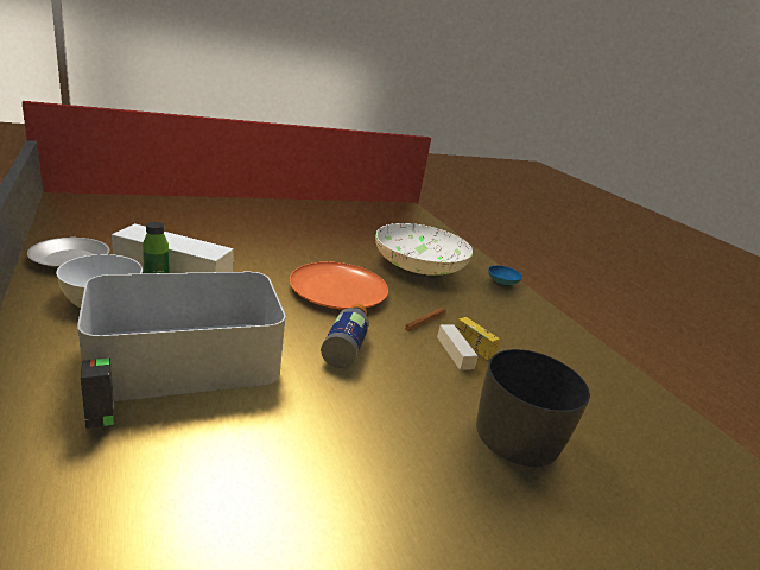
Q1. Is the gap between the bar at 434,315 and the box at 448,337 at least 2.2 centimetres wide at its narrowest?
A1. yes

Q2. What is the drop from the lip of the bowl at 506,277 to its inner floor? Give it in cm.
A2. around 1.9 centimetres

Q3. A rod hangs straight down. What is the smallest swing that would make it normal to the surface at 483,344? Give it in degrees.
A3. around 89 degrees

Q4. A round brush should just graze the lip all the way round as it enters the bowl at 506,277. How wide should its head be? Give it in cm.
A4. around 7.8 centimetres

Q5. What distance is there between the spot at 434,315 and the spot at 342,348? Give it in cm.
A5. around 26.9 centimetres

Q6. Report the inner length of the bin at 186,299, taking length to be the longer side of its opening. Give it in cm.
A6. around 25.9 centimetres

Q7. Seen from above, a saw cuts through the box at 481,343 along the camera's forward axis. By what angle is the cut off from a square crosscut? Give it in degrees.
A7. around 51 degrees

